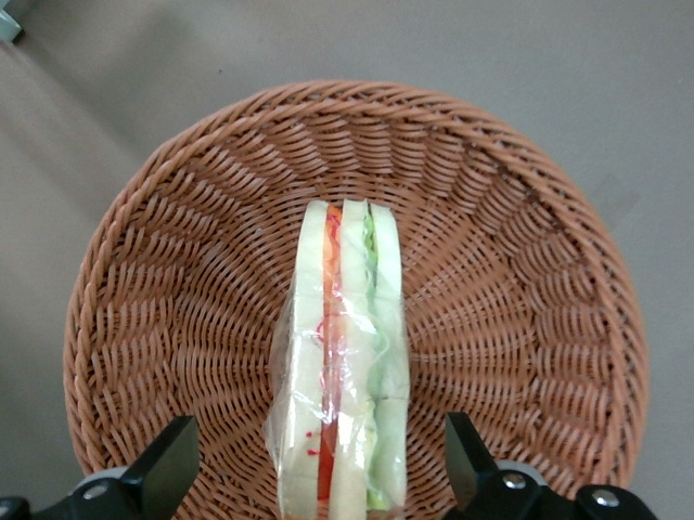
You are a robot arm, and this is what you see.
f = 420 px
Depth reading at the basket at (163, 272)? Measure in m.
Looks like 0.249m.
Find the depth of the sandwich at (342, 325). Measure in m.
The camera is 0.179m from the sandwich at (342, 325).
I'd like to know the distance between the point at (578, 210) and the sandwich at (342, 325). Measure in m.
Approximately 0.124m.
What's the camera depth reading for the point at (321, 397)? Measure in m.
It's 0.159m away.
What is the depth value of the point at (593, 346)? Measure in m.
Roughly 0.211m from the viewpoint.
